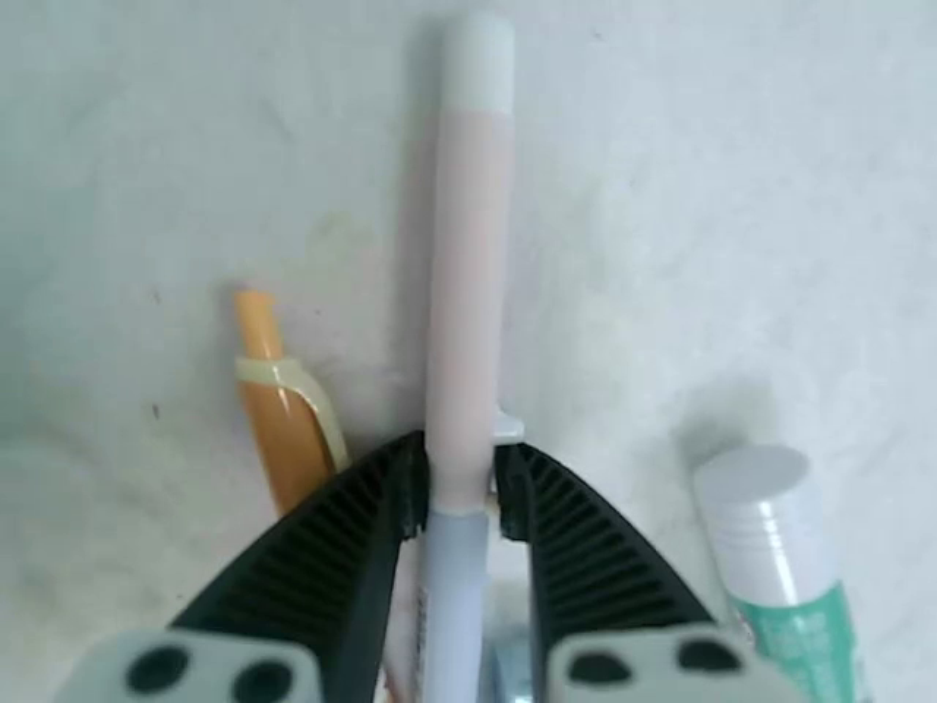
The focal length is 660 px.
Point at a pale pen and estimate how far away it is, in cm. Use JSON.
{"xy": [469, 264], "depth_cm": 10.6}
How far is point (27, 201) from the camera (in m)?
0.10
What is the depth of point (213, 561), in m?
0.12
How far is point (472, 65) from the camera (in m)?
0.10
